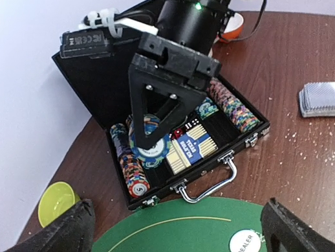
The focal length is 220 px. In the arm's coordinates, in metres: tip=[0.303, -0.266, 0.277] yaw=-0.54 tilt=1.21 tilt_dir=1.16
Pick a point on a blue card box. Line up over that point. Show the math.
Blue card box: pixel (189, 144)
Where the gripper would land: (237, 249)
Error right in the image ≈ -0.063 m
Error up in the image ≈ 0.192 m
Image right, in the arm's axes = (cos(yaw), sin(yaw)) = (cos(-0.54), sin(-0.54)) = (0.858, -0.514)
Image up, in the arm's axes = (-sin(yaw), cos(yaw)) = (0.514, 0.858)
Move = error right × image right + error up × image up = -0.063 × (0.858, -0.514) + 0.192 × (0.514, 0.858) = (0.045, 0.197) m
Target = tip + move = (0.303, -0.266) + (0.045, 0.197) = (0.348, -0.069) m
Length of the move = √(0.045² + 0.197²) = 0.202 m
Lined up before moving (within 0.02 m)? 0.202 ≥ 0.02, so no
